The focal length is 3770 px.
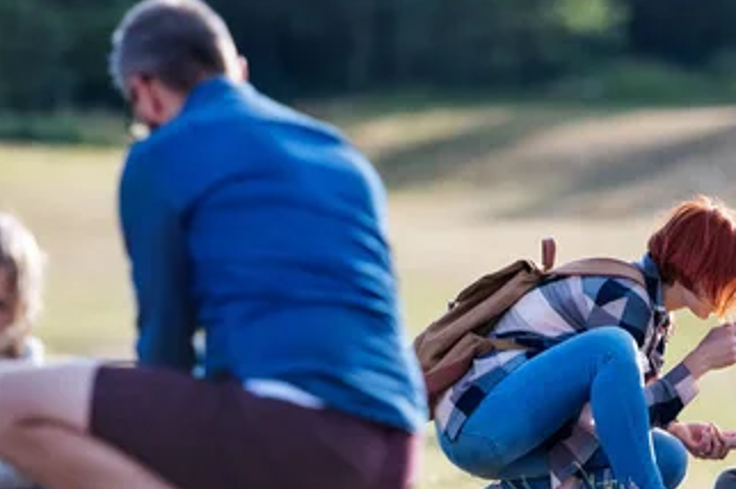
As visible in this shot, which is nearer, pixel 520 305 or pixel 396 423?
pixel 396 423

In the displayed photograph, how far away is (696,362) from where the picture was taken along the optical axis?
13.4m

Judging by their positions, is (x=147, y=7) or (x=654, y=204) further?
(x=654, y=204)

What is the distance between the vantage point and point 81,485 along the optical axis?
938cm

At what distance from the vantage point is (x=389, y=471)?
9.36m

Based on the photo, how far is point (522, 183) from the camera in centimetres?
7775

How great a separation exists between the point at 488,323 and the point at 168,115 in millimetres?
4362

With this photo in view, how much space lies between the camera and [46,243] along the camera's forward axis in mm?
54212

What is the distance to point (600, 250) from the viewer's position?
5165 centimetres

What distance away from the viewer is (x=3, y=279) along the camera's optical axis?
10.2 m

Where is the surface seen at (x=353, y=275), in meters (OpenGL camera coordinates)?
(-0.04, -0.08, -9.29)

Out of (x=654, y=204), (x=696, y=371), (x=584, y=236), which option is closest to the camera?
(x=696, y=371)

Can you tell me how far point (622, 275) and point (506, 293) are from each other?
1.77 feet

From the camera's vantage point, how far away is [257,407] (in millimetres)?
9040

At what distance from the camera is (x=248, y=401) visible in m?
9.06

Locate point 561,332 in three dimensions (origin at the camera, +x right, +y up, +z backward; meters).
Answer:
(0.70, -0.32, -13.64)

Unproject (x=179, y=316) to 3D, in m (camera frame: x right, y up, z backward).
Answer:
(-0.47, -0.18, -9.35)

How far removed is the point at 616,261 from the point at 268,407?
455 centimetres

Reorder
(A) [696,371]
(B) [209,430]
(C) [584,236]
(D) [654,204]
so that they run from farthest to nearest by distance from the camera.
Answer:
(D) [654,204], (C) [584,236], (A) [696,371], (B) [209,430]

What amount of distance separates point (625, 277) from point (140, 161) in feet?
14.6

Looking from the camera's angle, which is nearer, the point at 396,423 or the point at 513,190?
the point at 396,423

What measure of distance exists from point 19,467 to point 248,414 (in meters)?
0.73

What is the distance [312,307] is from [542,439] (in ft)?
14.7
